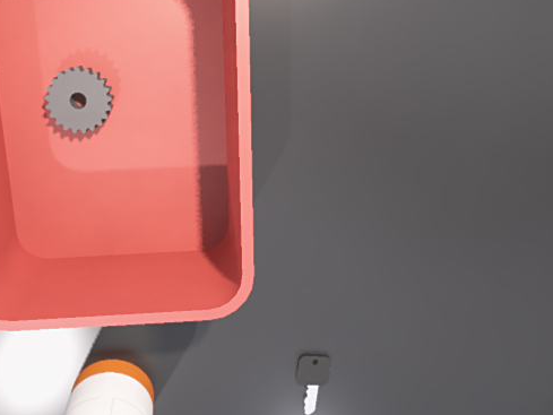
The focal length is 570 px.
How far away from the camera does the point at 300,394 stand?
0.400 metres

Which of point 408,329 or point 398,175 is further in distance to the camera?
point 408,329

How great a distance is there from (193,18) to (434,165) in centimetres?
17.1

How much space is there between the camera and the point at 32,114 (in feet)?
1.030

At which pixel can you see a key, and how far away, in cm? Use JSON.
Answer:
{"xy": [312, 375], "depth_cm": 39.4}

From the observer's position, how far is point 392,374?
407 millimetres

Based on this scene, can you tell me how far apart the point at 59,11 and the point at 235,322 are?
0.716 feet

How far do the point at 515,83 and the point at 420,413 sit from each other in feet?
0.754

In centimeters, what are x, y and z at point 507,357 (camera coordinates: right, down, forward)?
(15.5, 10.2, 41.6)

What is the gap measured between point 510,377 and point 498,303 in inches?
2.29

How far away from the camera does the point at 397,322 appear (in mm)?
395

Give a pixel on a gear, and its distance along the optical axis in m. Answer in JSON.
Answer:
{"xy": [67, 102], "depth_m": 0.303}

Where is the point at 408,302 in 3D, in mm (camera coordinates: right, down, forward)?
(86, 62, 392)

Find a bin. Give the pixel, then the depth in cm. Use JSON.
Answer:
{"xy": [119, 181], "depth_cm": 33.4}

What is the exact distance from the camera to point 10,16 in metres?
0.297

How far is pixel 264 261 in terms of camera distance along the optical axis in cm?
36.7

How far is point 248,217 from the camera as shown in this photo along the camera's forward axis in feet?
0.884

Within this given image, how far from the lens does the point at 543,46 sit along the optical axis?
355 millimetres
